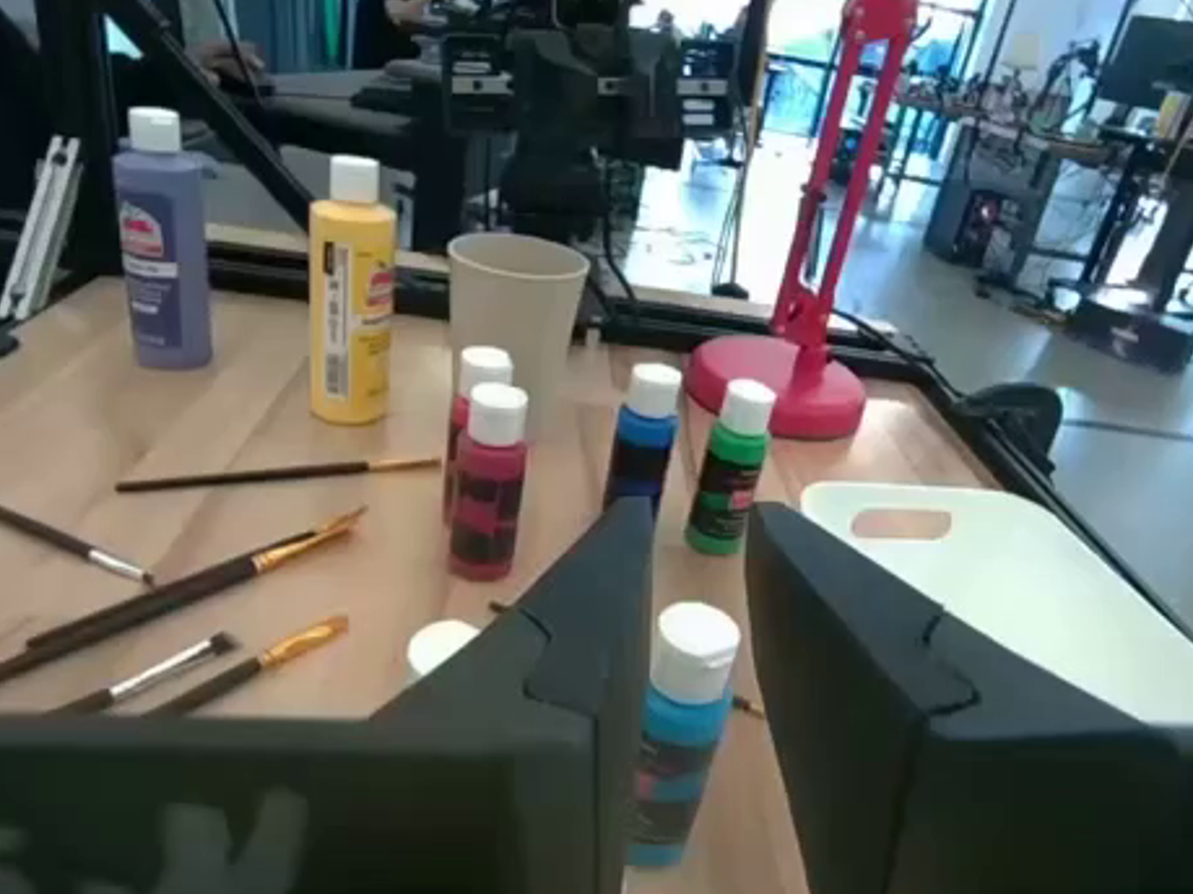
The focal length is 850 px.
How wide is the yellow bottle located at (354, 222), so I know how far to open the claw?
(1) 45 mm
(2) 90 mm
1
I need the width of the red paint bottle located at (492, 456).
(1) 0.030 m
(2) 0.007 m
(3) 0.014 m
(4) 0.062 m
1
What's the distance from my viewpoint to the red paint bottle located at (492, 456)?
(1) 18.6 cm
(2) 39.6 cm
2
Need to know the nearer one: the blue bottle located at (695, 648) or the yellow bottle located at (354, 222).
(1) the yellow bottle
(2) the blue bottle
2
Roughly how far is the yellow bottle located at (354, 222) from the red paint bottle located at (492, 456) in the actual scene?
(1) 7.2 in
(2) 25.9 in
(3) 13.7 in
1
